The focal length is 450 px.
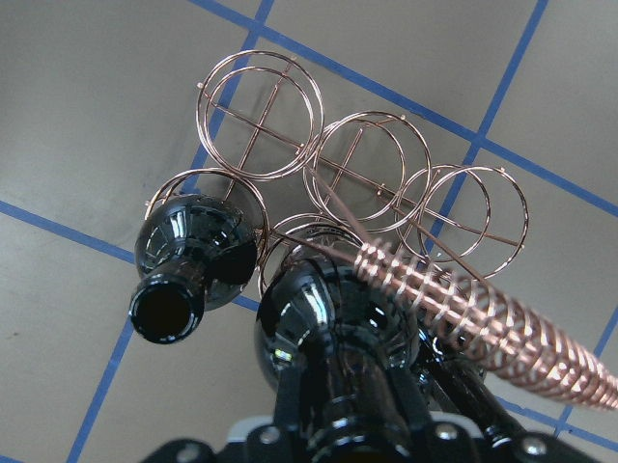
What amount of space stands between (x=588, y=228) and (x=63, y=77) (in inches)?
20.85

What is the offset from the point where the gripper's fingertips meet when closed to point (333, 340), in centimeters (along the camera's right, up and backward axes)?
(-0.4, 1.9, -0.3)

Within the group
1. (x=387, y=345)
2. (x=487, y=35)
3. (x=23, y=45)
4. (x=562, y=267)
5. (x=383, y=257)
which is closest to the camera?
(x=383, y=257)

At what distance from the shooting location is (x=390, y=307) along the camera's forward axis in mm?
185

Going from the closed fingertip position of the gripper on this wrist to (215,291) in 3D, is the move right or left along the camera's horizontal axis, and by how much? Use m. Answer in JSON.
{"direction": "left", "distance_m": 0.067}

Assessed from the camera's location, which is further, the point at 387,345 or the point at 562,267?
the point at 562,267

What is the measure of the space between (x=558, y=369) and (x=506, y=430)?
0.350ft

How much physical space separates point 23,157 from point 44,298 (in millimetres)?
130

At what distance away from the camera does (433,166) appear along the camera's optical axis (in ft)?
1.429

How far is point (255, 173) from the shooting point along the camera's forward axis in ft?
1.372

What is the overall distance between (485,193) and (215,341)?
0.306 metres

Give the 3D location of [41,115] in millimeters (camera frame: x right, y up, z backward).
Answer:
(-240, 100, -390)

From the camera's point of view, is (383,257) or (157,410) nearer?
(383,257)

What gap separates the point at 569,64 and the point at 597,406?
411mm

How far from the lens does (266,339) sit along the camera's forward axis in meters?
0.191

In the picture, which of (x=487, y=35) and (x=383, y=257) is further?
(x=487, y=35)

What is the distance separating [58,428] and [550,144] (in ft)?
1.854

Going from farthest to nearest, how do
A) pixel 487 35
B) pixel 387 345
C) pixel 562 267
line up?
1. pixel 562 267
2. pixel 487 35
3. pixel 387 345

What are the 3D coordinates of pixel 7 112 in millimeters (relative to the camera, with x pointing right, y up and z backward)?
(-268, 101, -386)

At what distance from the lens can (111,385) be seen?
1.429 ft

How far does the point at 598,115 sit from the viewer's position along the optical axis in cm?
44.9

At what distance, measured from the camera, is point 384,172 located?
0.432 metres

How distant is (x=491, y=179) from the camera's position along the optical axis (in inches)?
17.58

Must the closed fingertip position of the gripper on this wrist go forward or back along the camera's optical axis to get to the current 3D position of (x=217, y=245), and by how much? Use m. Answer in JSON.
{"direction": "forward", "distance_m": 0.085}

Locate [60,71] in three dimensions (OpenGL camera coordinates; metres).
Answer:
(-0.221, 0.136, -0.386)

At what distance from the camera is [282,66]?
0.406m

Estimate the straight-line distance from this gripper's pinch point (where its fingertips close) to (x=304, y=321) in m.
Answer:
0.034
